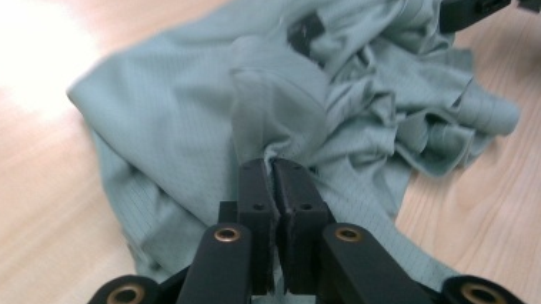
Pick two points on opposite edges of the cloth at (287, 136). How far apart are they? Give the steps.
Real size ~ 22.0 cm
Opposite edges: (93, 132), (487, 142)
Apparent size = sqrt((487 - 93)**2 + (142 - 132)**2) = 394 px
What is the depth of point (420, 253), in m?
0.119
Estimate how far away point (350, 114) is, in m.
0.163
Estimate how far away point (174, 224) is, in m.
0.112
